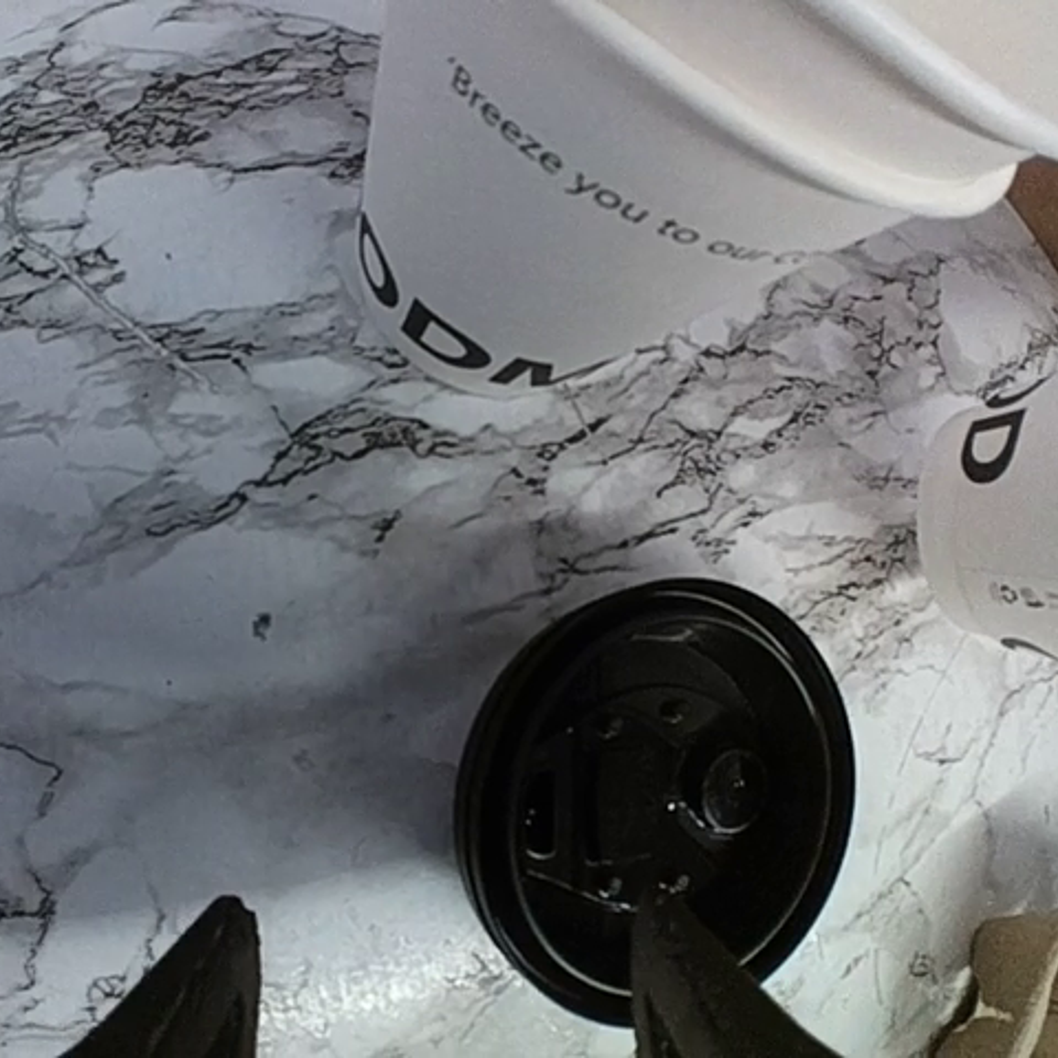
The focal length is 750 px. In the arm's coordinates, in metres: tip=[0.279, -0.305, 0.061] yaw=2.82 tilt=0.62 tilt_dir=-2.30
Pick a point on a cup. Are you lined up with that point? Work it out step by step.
Cup: pixel (1023, 497)
Where the gripper would land, going straight down: (375, 838)
Gap right in the picture ≈ 0.121 m
Gap up in the picture ≈ 0.064 m
Picture right, in the arm's axes = (cos(yaw), sin(yaw)) = (cos(2.82), sin(2.82)) = (-0.949, 0.316)
Picture up, in the arm's axes = (-sin(yaw), cos(yaw)) = (-0.316, -0.949)
Move = gap right × picture right + gap up × picture up = 0.121 × (-0.949, 0.316) + 0.064 × (-0.316, -0.949) = (-0.135, -0.022) m
New position = tip + move = (0.279, -0.305) + (-0.135, -0.022) = (0.144, -0.327) m
Length of the move = √((-0.135)² + (-0.022)²) = 0.137 m
Lined up (within 0.02 m)? 0.137 ≥ 0.02, so no
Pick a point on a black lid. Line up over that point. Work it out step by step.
Black lid: pixel (660, 743)
Where the gripper would land, going straight down: (375, 838)
Gap right in the picture ≈ 0.054 m
Gap up in the picture ≈ 0.019 m
Picture right, in the arm's axes = (cos(yaw), sin(yaw)) = (cos(2.82), sin(2.82)) = (-0.949, 0.316)
Picture up, in the arm's axes = (-sin(yaw), cos(yaw)) = (-0.316, -0.949)
Move = gap right × picture right + gap up × picture up = 0.054 × (-0.949, 0.316) + 0.019 × (-0.316, -0.949) = (-0.057, -0.001) m
New position = tip + move = (0.279, -0.305) + (-0.057, -0.001) = (0.222, -0.306) m
Length of the move = √((-0.057)² + (-0.001)²) = 0.057 m
Lined up to begin with (within 0.02 m)? 0.057 ≥ 0.02, so no
